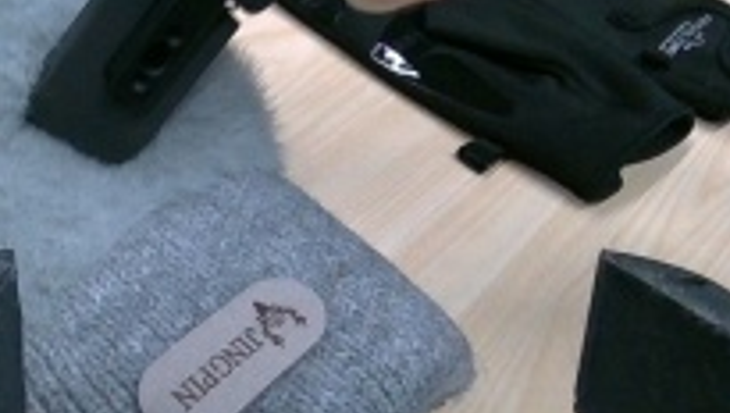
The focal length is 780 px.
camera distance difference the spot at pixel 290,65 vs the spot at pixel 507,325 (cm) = 7.7
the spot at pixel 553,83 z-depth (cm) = 34.9
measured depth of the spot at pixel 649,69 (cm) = 37.8
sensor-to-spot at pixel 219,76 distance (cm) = 15.7
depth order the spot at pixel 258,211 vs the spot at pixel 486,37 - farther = spot at pixel 486,37
